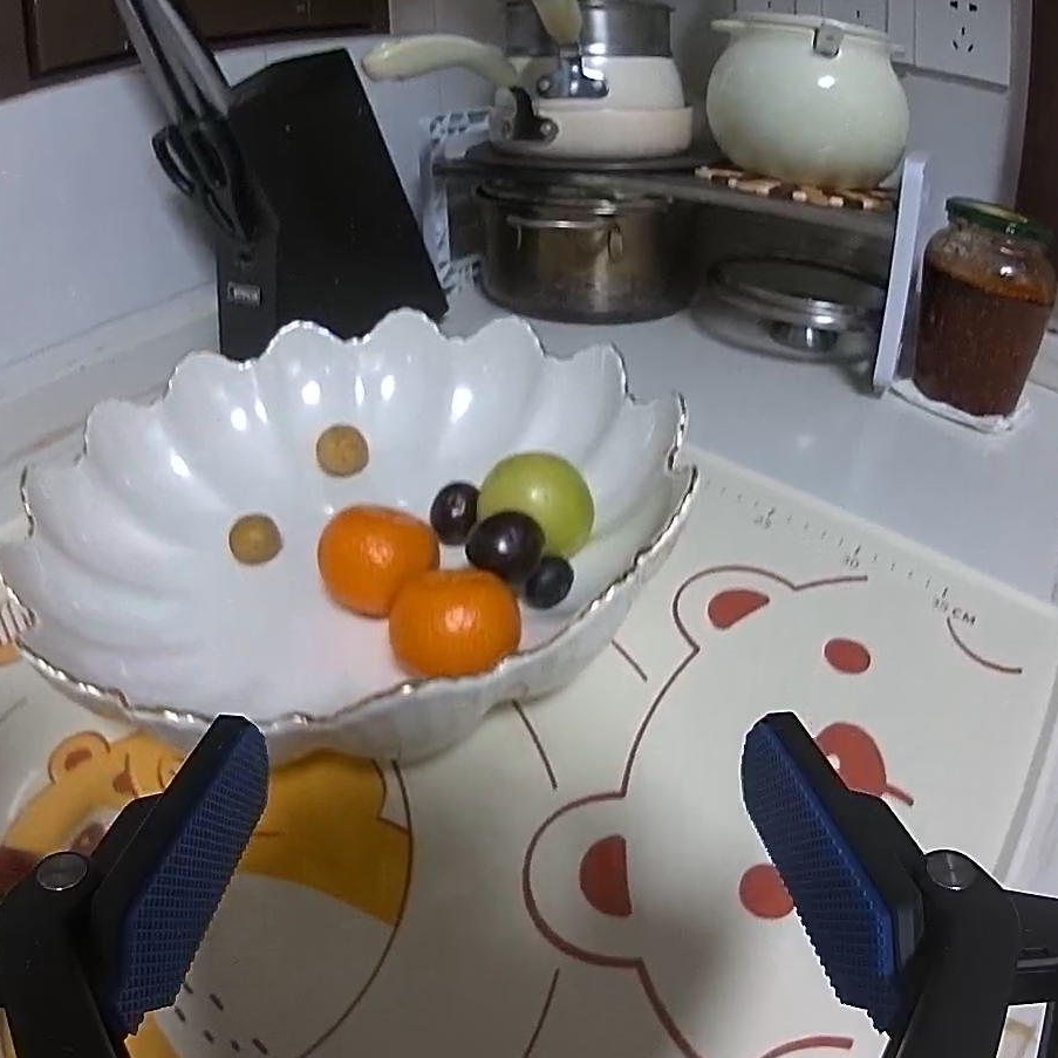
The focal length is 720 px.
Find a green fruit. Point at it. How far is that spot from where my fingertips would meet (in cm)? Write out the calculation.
Where the fingertips would meet: at (509, 724), depth ≈ 12.9 cm
Green fruit: at (538, 500), depth ≈ 28.1 cm
Forward = object depth - fingertip depth = 28.1 - 12.9 = 15.2 cm
Right of the fingertips ≈ 1.2 cm
Down from the fingertips ≈ -4.6 cm
Straight-line distance = √(forward² + right² + down²) = √(15.2² + 1.2² + (-4.6)²) = 15.9 cm
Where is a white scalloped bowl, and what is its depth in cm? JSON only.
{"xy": [142, 540], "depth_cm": 31.2}
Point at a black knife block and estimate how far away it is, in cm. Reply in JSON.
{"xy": [316, 188], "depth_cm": 42.9}
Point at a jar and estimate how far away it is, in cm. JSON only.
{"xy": [983, 306], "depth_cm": 38.4}
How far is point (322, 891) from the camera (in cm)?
19.7
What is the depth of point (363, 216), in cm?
46.8
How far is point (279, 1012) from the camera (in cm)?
16.2
